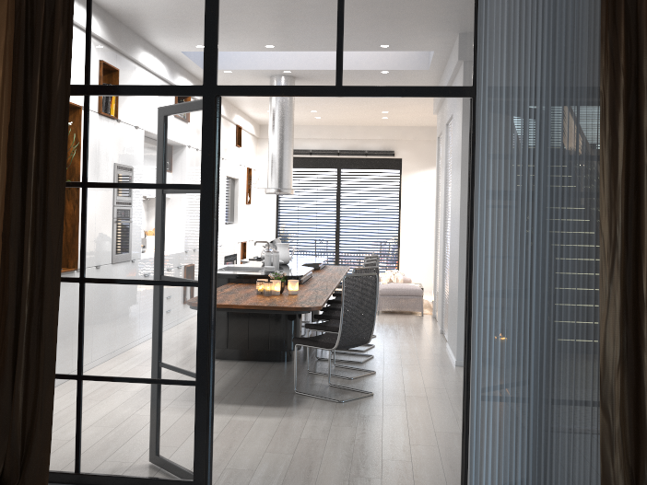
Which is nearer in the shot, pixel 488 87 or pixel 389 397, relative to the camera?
pixel 488 87

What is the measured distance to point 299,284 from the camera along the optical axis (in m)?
8.09

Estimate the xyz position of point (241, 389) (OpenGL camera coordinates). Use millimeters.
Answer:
(-695, -1237, -6882)

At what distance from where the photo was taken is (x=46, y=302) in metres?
3.94

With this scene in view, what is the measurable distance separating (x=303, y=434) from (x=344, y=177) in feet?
39.0

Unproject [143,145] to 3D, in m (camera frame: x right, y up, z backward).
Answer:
(-0.96, 0.52, -4.29)

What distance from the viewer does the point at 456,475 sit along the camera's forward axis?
15.8ft

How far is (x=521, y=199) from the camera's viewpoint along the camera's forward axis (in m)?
3.92

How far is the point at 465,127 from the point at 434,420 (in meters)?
3.36

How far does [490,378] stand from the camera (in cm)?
391

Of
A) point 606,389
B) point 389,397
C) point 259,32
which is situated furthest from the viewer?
point 389,397

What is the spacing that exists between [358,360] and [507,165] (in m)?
4.87

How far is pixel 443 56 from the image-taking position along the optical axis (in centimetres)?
416

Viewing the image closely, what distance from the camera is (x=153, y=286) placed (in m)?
4.31

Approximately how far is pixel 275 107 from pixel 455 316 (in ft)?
13.1

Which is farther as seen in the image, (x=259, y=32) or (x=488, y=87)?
(x=259, y=32)

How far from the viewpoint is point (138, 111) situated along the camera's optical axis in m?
4.29

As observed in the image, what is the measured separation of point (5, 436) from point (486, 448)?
2.35 metres

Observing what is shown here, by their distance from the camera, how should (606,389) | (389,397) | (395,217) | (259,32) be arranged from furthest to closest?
(395,217)
(389,397)
(259,32)
(606,389)

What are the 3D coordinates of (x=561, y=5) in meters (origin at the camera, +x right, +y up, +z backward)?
(1.12, 1.11, -3.87)

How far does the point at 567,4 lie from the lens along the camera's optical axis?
152 inches

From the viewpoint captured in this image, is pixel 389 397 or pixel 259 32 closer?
pixel 259 32

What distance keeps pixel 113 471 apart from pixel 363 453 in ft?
5.23
